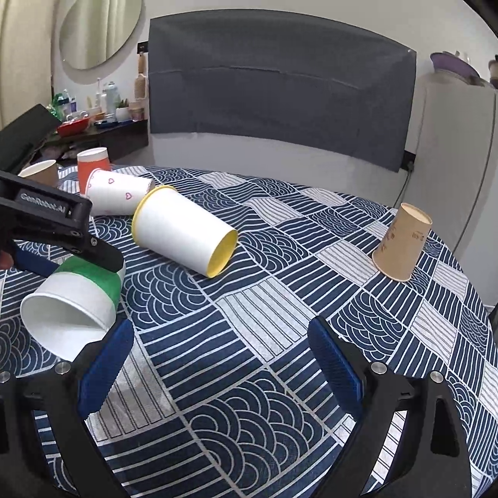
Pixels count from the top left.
(1) in the frame, does the brown cup located at [395, 256] sit left or right of the yellow-rimmed cup located at [170, 225]?
Solution: right
(2) Based on the image, is the yellow-rimmed cup located at [170, 225] less than 2 cm across? Write 1 for yes and 0 for no.
Solution: 0
